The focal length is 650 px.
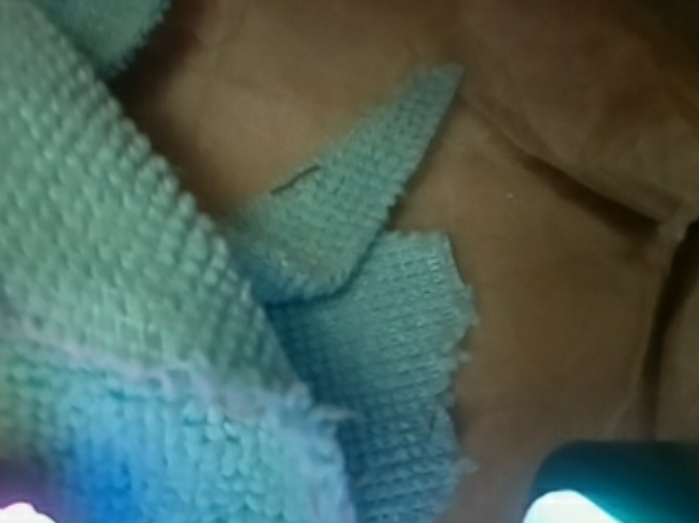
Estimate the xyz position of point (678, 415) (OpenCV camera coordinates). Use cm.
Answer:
(4.6, 2.1, 9.2)

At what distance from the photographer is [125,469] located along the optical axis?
0.067 m

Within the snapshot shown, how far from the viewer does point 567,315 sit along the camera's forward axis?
0.100 metres

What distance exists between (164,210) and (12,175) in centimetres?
1.5

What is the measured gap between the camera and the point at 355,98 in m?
0.103

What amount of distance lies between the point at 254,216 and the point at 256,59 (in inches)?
1.10

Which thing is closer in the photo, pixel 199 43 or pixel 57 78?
pixel 57 78

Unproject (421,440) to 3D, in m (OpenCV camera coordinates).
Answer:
(0.010, 0.024, 0.085)

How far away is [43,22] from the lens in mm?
72

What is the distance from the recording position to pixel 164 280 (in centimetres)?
6.0

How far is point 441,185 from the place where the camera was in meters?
0.101

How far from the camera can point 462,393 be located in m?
0.095

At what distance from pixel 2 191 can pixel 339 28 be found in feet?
0.197

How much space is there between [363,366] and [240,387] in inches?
1.25

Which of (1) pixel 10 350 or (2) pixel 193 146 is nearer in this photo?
(1) pixel 10 350

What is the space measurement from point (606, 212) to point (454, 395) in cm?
3.7

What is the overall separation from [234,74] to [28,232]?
52 millimetres

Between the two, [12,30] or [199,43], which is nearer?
[12,30]

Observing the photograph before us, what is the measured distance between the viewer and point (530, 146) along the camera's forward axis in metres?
0.094

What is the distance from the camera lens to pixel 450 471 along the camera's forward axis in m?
0.085

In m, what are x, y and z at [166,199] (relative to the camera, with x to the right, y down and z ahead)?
(-0.018, -0.006, 0.063)
